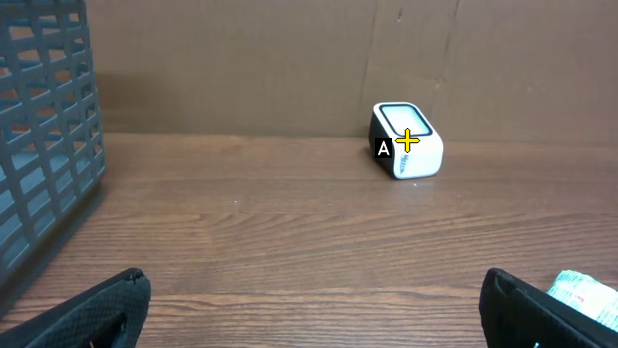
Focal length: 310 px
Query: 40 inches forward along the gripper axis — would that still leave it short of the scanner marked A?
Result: No
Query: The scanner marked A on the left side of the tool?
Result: No
